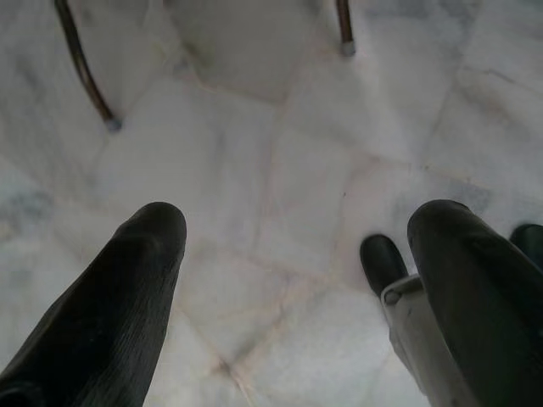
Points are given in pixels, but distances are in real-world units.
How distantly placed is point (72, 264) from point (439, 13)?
83.9 centimetres

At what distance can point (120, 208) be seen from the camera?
658 millimetres

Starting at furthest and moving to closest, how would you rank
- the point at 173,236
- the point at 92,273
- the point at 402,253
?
the point at 402,253, the point at 173,236, the point at 92,273

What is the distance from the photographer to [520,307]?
59 millimetres

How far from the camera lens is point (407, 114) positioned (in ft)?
2.035

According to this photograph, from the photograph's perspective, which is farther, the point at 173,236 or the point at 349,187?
the point at 349,187

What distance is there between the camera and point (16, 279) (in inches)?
26.75

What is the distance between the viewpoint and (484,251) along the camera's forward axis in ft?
0.233

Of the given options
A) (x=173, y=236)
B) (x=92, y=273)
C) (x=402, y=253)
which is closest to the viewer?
(x=92, y=273)

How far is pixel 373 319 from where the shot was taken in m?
0.616

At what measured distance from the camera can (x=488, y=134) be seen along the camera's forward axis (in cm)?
61.0

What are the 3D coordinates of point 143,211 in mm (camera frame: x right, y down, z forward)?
(-36, 3, 93)

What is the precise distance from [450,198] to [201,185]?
454mm

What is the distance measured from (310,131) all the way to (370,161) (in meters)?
0.122

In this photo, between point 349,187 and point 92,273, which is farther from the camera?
point 349,187

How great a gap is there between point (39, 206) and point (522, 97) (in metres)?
0.929

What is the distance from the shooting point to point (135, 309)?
6.5 centimetres

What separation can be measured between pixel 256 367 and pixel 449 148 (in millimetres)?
534

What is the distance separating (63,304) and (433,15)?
2.412 feet

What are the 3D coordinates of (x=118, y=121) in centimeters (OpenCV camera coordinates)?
(-30.0, -15.2, 64.5)

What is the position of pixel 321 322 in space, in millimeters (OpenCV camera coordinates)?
(81, 220, 625)

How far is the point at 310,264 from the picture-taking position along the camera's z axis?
2.061 feet
